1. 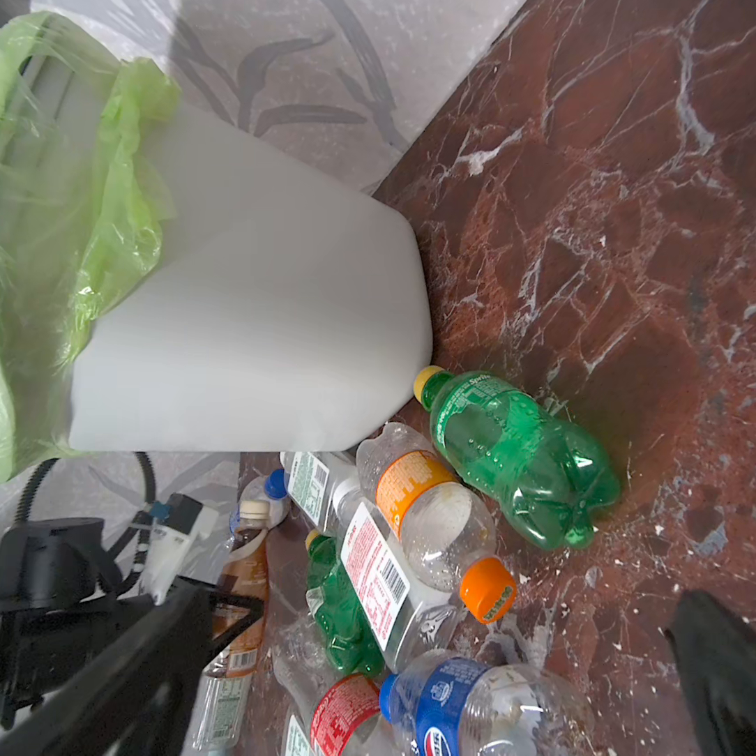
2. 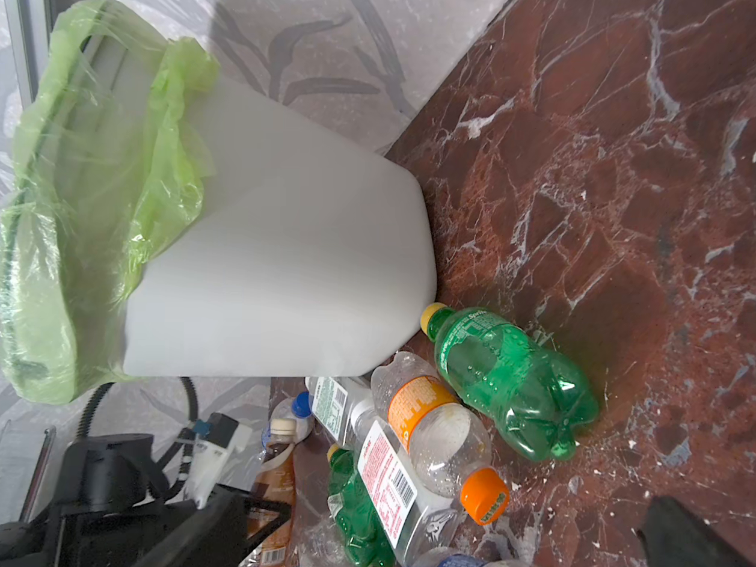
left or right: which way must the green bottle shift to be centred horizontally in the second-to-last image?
left
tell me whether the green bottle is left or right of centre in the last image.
right
